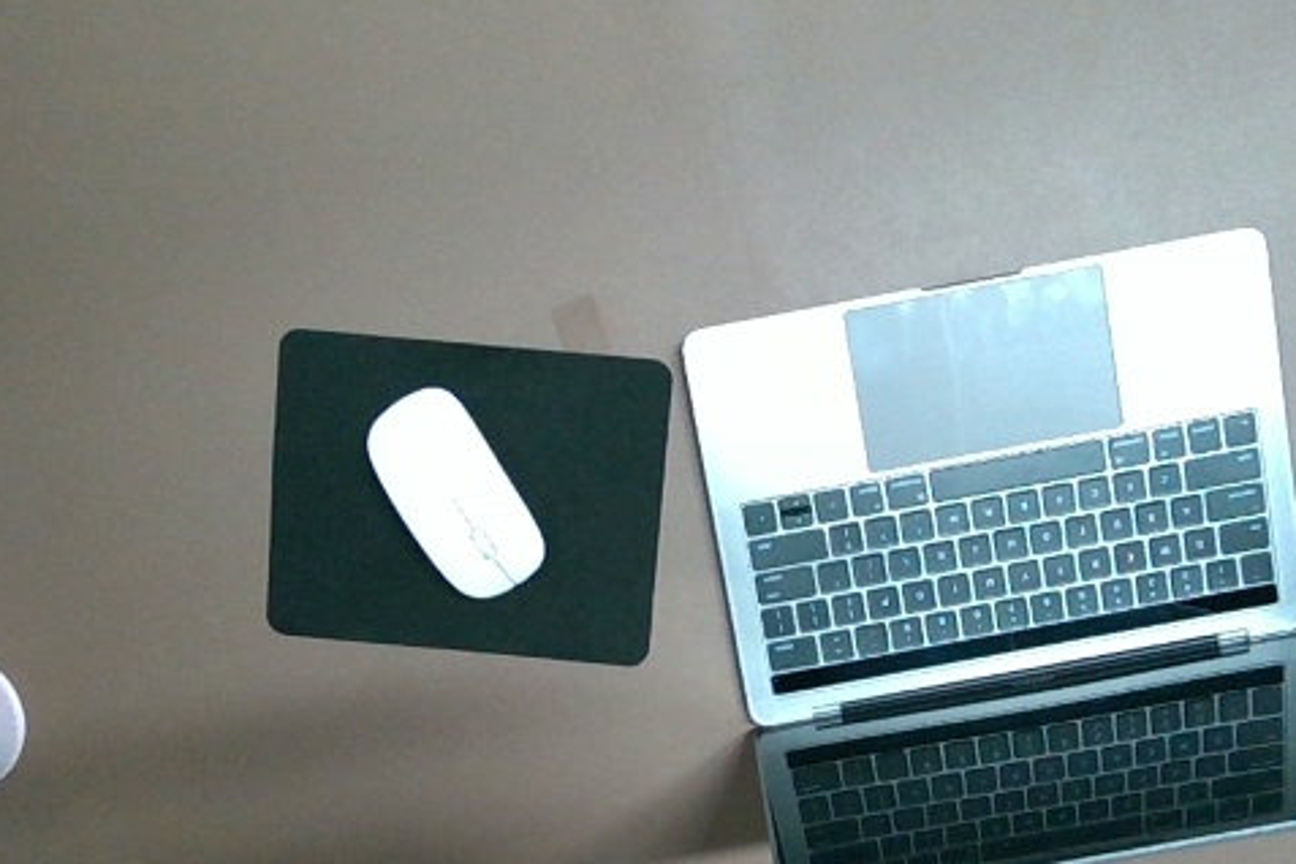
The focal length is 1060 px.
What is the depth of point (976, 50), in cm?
52.7
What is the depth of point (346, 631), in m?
0.566
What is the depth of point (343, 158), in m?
0.536
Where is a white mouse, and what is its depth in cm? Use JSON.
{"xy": [444, 479], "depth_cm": 53.5}
